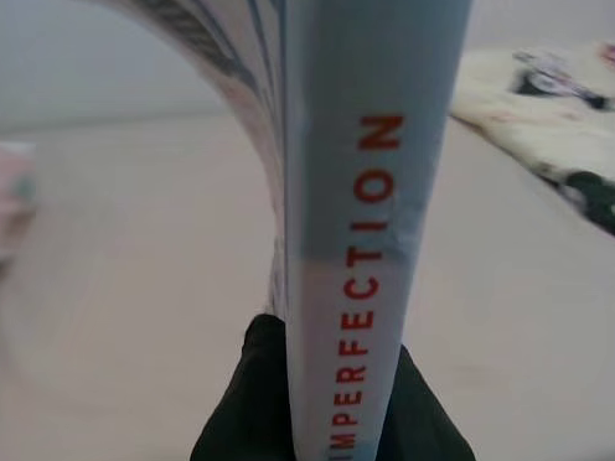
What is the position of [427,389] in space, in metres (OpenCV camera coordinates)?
(0.017, 0.023, 0.074)

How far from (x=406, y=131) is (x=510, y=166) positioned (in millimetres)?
916

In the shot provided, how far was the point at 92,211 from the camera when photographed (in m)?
0.777

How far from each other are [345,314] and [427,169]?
0.71 inches

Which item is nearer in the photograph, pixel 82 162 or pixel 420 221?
pixel 420 221

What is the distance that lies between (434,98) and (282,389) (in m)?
0.044

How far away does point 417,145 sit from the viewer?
0.052 meters

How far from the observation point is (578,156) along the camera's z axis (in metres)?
0.840

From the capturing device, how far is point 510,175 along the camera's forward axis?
2.871 ft

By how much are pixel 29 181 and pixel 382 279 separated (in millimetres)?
809

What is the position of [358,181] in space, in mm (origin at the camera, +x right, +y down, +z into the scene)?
(5, -5, 53)

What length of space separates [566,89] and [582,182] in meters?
0.333

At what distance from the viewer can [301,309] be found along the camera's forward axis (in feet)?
0.188

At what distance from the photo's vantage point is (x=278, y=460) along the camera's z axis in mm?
61

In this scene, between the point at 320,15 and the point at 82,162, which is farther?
the point at 82,162

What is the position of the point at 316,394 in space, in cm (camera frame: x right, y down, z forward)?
(0.1, 1.9, 5.9)

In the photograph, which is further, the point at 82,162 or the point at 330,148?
the point at 82,162

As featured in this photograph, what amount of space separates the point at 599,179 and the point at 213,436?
0.870 m

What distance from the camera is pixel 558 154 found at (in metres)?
0.852

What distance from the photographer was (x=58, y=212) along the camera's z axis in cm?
77.6

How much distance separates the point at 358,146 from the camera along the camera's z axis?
0.051 metres
